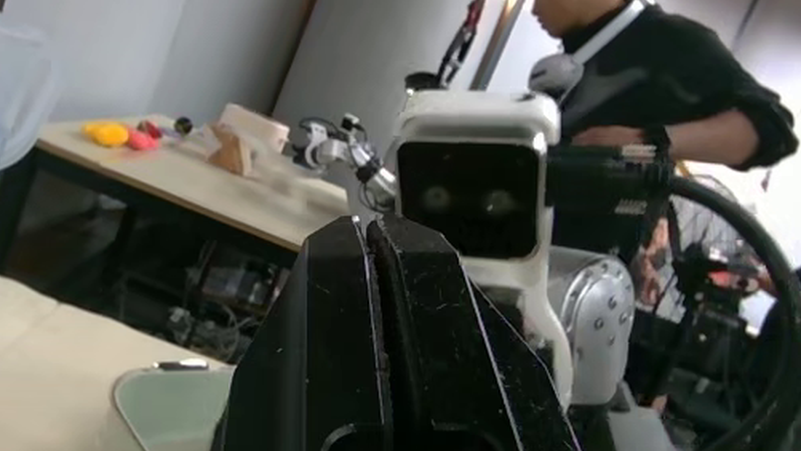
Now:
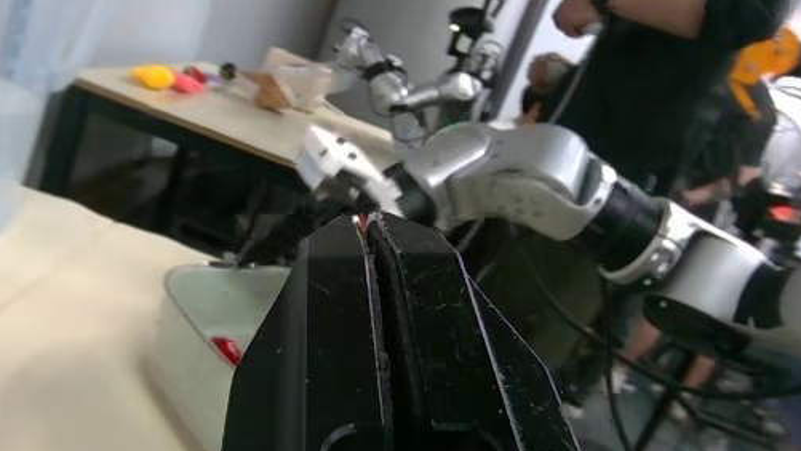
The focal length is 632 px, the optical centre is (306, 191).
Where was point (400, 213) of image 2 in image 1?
hidden
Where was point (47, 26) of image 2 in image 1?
out of view
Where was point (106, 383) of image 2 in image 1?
out of view
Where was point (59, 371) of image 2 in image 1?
out of view
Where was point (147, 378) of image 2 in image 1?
out of view
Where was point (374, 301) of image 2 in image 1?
on the gripper
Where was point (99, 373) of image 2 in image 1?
out of view
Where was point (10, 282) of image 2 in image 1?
out of view
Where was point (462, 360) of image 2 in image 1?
on the gripper
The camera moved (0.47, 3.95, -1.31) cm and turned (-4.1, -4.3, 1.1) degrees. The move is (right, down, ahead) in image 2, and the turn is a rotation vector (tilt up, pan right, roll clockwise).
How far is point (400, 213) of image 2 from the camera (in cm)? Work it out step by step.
Match in image 1: hidden, so can't triangulate
Estimated depth ≈ 39.8 cm
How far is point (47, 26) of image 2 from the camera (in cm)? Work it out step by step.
Match in image 1: out of view, so can't triangulate
Estimated depth ≈ 52.9 cm
